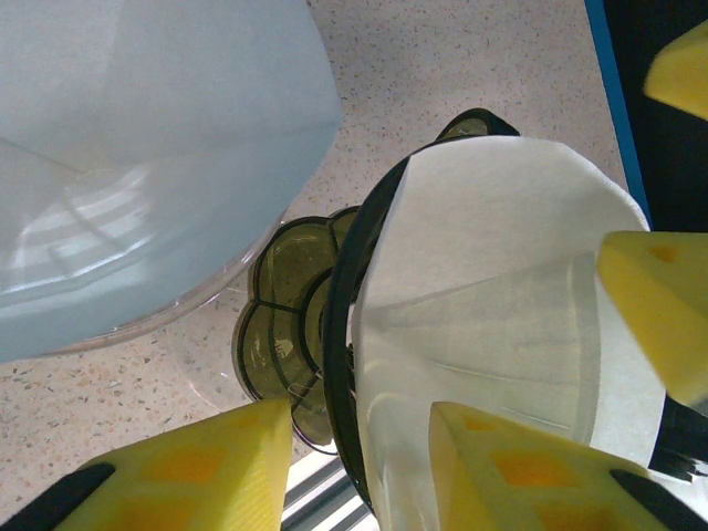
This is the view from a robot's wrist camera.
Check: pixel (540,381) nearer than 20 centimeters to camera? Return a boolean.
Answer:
True
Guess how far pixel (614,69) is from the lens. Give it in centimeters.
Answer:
Around 55.3 centimeters.
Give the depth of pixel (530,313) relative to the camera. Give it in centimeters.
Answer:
It's about 12.9 centimeters away.
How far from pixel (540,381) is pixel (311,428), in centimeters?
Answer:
Around 8.2 centimeters.
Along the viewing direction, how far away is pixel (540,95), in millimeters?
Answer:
That's 447 millimeters.
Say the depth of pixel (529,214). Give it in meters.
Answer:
It's about 0.111 meters away.
